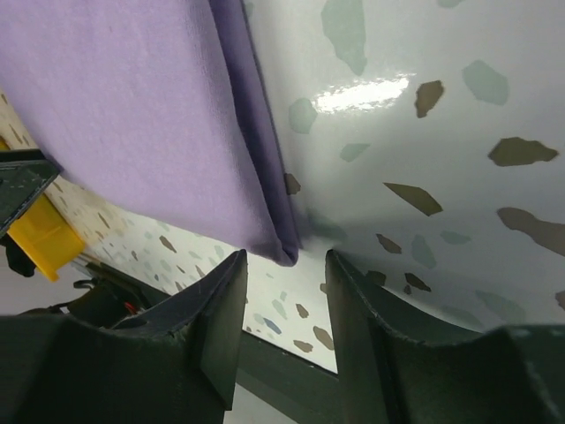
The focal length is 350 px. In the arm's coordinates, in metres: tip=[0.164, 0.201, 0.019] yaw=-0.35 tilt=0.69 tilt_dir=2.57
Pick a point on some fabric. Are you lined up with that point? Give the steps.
Fabric: pixel (120, 88)
Where the gripper would land if lowered vertically: (288, 257)
Offset right in the picture ≈ -0.080 m
Offset up in the picture ≈ 0.057 m
Picture right, in the arm's axes = (cos(yaw), sin(yaw)) = (cos(-0.35), sin(-0.35)) = (0.939, -0.343)
Picture up, in the arm's axes = (-sin(yaw), cos(yaw)) = (0.343, 0.939)
Move = offset right · picture right + offset up · picture up = -0.080 · (0.939, -0.343) + 0.057 · (0.343, 0.939) = (-0.056, 0.081) m
New position = tip + move = (0.164, 0.201) + (-0.056, 0.081) = (0.108, 0.282) m
Length of the move = √((-0.056)² + 0.081²) = 0.098 m
Lined up (within 0.02 m)? 0.098 ≥ 0.02, so no
